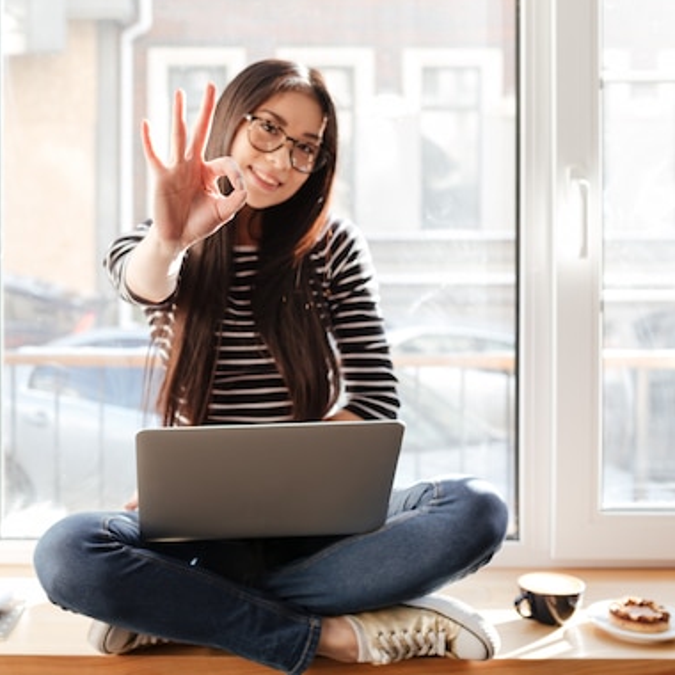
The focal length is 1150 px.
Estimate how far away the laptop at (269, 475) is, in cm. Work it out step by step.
Edge pixels: (136, 485), (396, 475)
True size ≈ 37.9 cm
Size in pixels = √((396 - 136)² + (485 - 475)²) = 260 px
Distance = focal length × true size / size in pixels = 1150 × 37.9 / 260 = 167.6 cm
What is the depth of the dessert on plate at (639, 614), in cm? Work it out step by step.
Edge pixels: (608, 609), (670, 620)
True size ≈ 9.8 cm
Size in pixels = √((670 - 608)² + (620 - 609)²) = 63 px
Distance = focal length × true size / size in pixels = 1150 × 9.8 / 63 = 178.9 cm
